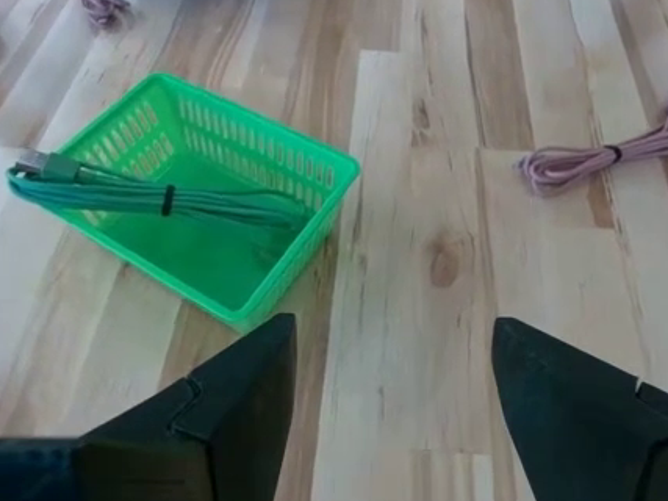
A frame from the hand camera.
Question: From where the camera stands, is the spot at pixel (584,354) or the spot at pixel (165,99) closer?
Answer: The spot at pixel (584,354).

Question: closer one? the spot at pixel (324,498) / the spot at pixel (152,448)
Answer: The spot at pixel (152,448).

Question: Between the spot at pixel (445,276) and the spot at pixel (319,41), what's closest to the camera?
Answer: The spot at pixel (445,276).

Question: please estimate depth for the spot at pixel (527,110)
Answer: 38.1cm.

